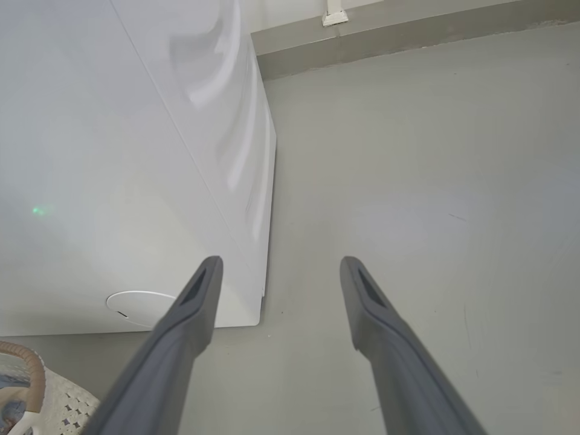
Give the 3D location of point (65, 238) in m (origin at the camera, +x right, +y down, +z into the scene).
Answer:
(-0.169, 0.016, 0.212)

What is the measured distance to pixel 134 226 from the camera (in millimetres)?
199

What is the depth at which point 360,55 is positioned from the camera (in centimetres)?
79.3

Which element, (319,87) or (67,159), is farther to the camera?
(319,87)

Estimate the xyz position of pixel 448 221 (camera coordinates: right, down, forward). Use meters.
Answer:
(0.220, 0.005, 0.425)

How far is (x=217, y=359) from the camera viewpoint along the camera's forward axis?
356 mm

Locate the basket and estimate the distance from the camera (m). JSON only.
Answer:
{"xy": [31, 368], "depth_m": 0.249}

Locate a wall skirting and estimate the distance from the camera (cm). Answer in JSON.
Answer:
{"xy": [429, 37], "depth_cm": 76.2}

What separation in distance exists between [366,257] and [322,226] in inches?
3.30

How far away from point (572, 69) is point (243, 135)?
0.694 metres

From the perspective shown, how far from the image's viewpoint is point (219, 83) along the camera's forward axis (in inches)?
11.49

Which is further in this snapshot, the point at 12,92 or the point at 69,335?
the point at 69,335

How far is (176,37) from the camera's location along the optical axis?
8.13 inches

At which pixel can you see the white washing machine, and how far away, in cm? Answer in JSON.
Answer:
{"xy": [67, 151], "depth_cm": 15.0}

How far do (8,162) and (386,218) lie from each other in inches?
16.67

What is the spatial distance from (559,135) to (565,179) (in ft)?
0.350

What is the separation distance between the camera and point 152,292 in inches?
10.82

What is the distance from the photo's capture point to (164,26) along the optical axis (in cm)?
19.2

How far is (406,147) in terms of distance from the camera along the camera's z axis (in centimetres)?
54.4

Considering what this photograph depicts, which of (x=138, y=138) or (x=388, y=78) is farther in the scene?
(x=388, y=78)
